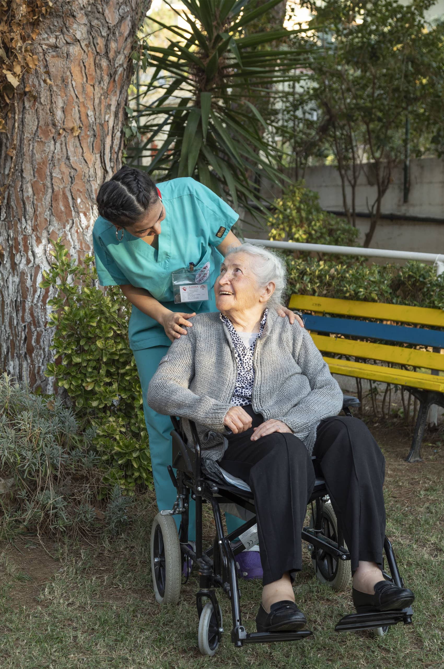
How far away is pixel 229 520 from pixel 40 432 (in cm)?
100

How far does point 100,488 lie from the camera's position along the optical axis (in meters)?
3.30

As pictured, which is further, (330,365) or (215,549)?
(330,365)

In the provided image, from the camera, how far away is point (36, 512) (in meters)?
3.12

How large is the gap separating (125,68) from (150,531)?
8.76 ft

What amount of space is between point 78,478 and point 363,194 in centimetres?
720

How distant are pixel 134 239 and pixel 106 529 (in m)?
1.42

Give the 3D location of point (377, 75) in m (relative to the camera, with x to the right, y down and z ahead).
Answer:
(1.95, -3.24, 8.24)

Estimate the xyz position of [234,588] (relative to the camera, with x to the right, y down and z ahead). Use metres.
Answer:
(0.04, 0.79, 2.05)

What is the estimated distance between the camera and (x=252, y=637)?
6.47 feet

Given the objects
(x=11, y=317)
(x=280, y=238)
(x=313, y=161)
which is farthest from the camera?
(x=313, y=161)

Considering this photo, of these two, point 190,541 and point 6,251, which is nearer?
point 190,541

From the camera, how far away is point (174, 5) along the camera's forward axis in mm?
20219

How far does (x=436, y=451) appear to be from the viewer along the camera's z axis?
4.27m

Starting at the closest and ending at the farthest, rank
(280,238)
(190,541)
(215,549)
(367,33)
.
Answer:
(215,549) → (190,541) → (280,238) → (367,33)

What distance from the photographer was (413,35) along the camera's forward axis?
760 cm

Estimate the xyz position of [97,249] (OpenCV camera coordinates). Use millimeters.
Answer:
(-552, -375, 2916)

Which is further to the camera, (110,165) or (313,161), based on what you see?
(313,161)

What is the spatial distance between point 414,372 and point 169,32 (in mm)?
20590

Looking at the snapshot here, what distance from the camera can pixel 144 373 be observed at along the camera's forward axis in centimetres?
292

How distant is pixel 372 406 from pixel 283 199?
8.66 ft

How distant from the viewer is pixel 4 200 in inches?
151

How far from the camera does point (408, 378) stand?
3.93 meters
